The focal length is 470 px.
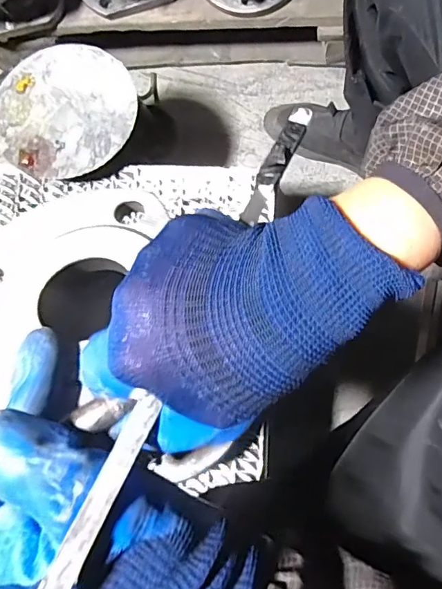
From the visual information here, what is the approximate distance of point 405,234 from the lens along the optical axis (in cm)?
19.8

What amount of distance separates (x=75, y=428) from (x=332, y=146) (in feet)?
1.87

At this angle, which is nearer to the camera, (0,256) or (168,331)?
(168,331)

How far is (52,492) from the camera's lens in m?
0.22

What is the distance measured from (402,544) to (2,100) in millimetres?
603

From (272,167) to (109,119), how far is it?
1.205 feet

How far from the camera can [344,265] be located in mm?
188

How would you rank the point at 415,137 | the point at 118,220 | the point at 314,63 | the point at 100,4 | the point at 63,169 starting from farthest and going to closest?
1. the point at 314,63
2. the point at 100,4
3. the point at 63,169
4. the point at 118,220
5. the point at 415,137

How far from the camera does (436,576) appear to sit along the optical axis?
0.29 m

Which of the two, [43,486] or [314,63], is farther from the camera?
[314,63]

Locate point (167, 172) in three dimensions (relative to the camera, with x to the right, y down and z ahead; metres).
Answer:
(-0.060, -0.158, 0.582)

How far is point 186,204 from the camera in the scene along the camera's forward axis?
0.58m

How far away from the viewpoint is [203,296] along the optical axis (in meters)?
0.20

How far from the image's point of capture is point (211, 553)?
0.799 feet

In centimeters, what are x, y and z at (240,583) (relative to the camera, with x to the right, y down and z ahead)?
(1.5, 12.5, 24.5)

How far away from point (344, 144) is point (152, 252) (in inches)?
21.72

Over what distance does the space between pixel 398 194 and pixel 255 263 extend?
2.86 inches

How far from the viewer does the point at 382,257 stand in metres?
0.18

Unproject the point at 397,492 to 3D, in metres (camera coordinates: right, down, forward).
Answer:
(0.126, 0.130, 0.335)

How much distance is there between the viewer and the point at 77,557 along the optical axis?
0.22 meters

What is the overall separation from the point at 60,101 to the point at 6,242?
1.047ft

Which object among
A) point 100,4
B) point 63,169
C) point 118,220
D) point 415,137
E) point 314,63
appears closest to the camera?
point 415,137

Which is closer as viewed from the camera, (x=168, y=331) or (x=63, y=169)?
(x=168, y=331)
